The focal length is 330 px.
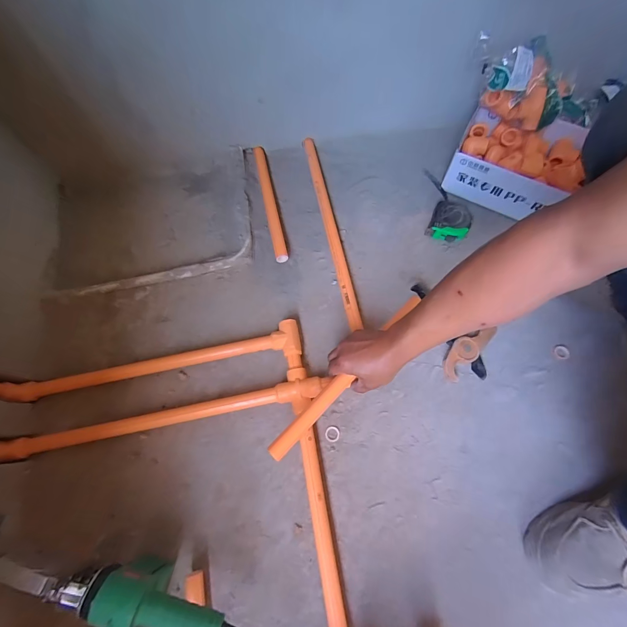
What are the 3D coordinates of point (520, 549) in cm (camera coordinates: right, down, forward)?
(30.9, 35.2, 48.7)

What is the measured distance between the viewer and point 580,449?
0.539 meters

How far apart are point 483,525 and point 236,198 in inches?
30.37

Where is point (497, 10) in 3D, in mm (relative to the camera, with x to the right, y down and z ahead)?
(354, -585, 629)

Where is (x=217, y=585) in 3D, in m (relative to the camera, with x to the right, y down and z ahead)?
(-0.146, 0.411, 0.494)

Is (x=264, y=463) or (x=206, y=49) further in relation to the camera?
(x=206, y=49)

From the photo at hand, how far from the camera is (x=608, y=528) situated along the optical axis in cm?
44.3

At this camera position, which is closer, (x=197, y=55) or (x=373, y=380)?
(x=373, y=380)

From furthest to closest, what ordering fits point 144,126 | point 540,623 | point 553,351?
1. point 144,126
2. point 553,351
3. point 540,623

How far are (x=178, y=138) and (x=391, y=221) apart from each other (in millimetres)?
510

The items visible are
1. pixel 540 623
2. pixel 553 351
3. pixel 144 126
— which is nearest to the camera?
pixel 540 623

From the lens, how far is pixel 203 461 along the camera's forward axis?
55.4 centimetres

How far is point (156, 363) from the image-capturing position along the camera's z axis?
602 mm

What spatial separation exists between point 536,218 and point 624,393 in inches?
18.62

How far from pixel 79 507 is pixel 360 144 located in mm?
928

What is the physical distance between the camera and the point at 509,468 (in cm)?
53.9

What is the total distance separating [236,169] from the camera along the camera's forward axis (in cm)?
77.0

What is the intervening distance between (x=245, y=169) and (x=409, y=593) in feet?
2.809

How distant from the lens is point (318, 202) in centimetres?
73.3

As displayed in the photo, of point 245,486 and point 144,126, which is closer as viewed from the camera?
point 245,486

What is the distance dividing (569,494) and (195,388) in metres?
0.647

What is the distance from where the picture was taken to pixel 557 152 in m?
0.683

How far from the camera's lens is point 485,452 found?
0.549 m
